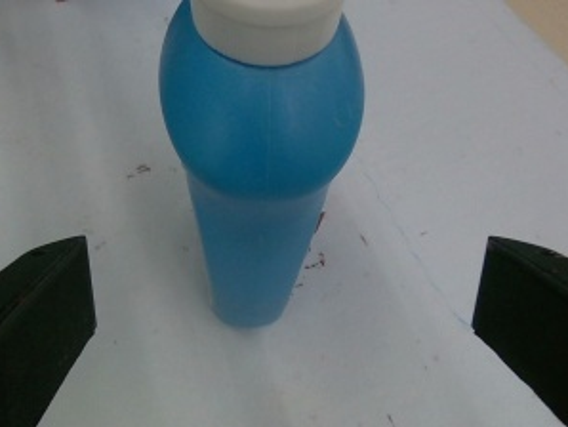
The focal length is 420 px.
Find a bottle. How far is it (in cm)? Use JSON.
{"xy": [262, 79], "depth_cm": 8.5}
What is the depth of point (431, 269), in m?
0.251
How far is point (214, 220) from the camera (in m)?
0.118
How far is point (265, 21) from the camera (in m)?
0.073
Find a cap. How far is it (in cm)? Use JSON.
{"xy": [263, 33], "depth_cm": 7.5}
